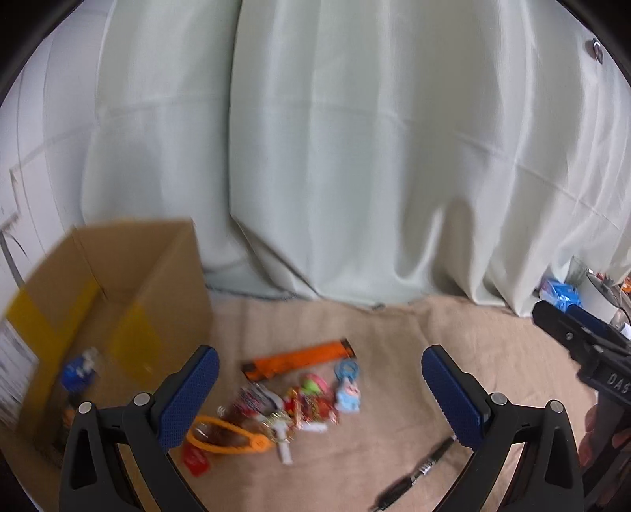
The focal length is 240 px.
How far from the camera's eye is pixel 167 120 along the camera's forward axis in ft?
0.57

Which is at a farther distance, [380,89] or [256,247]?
[256,247]

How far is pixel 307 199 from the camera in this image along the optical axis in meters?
0.29

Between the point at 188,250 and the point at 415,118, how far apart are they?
1.078 ft

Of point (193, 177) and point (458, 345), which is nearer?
point (193, 177)

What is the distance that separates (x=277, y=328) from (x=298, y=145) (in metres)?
0.25

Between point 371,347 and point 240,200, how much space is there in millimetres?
263

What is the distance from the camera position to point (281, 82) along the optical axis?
184 millimetres

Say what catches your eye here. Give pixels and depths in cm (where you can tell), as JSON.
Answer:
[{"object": "blue tissue pack", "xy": [559, 294]}, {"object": "open cardboard box", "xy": [118, 284], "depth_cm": 29.3}, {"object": "orange strip", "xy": [299, 358], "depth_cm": 27.6}, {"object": "black pen", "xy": [417, 473], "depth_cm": 18.3}]

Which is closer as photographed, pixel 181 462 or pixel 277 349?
pixel 181 462

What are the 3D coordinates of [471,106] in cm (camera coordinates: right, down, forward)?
(17.9, -20.1, 19.3)

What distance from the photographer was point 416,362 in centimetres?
31.0

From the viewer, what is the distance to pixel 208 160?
0.24m

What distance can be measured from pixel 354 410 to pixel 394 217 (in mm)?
279

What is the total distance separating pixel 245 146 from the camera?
0.741ft

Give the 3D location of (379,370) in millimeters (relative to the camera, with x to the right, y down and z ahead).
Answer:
(80, 127, 300)

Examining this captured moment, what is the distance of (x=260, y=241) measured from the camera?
316 millimetres

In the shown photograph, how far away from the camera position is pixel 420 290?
0.44 m
